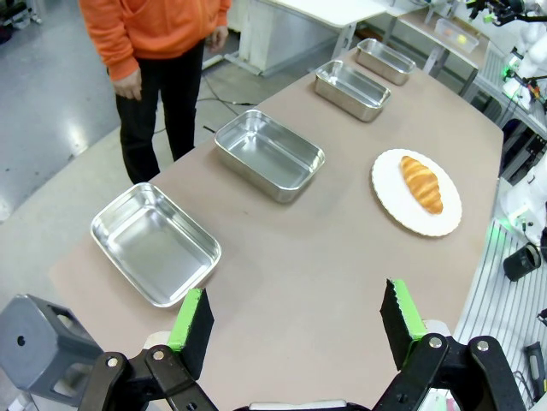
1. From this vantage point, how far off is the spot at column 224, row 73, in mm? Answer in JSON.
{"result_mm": 2211}
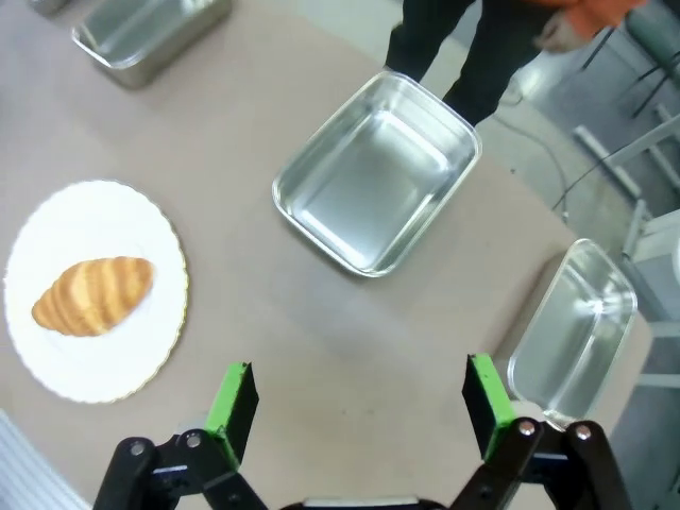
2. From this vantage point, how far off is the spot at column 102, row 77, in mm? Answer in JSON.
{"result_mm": 365}
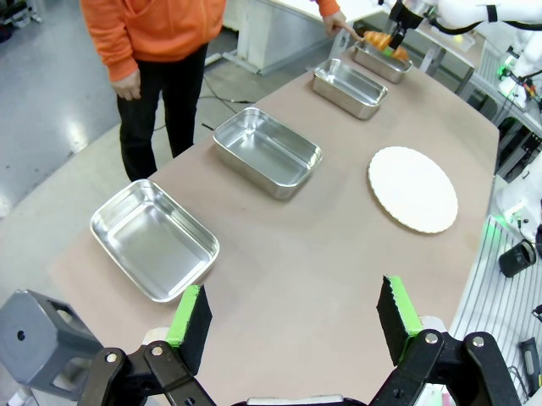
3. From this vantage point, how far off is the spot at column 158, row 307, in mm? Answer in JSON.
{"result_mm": 414}
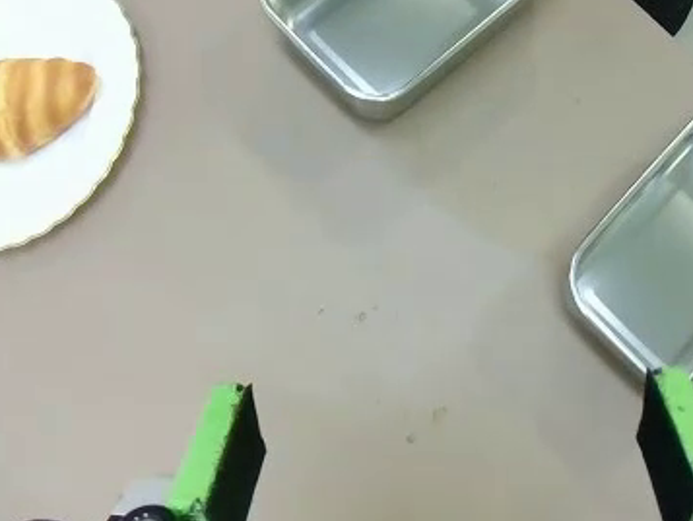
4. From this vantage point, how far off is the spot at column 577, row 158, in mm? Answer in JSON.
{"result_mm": 448}
